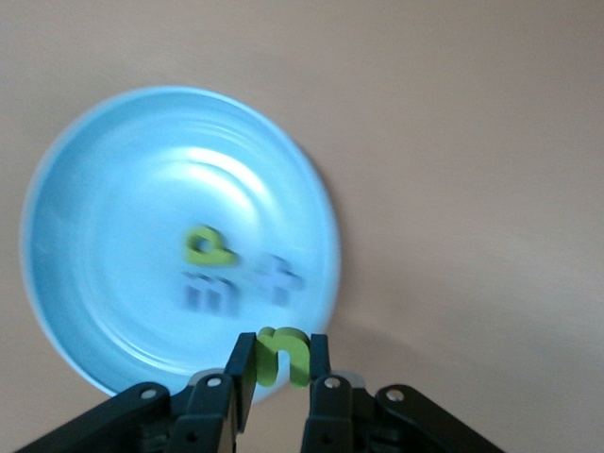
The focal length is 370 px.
Query: Report the depth value at the blue plate at (104, 189). No need to be exact. Tell me briefly.
Result: Close to 0.24m.
Query: Check whether the distance from the camera to the spot at (360, 311) is below 0.1m.
Result: no
Query: Say which is more distant from the camera: the spot at (49, 373) or the spot at (551, 194). Tell me briefly.
Result: The spot at (49, 373).
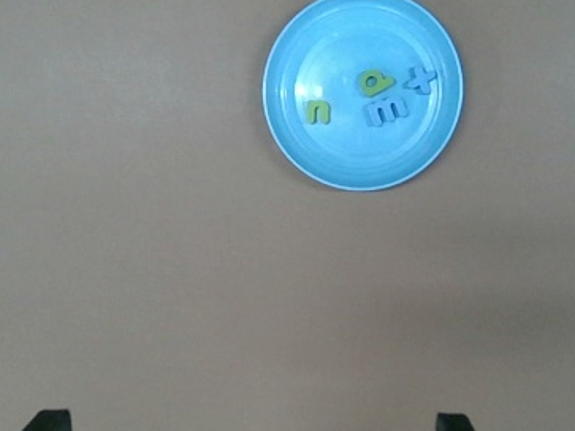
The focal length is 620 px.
Query: Report the depth value at the blue plate at (365, 154). No need to be exact. Tell me briefly.
Result: Close to 0.63m.
Query: Check whether the distance from the camera to the spot at (464, 374) is below 1.2m.
Result: yes
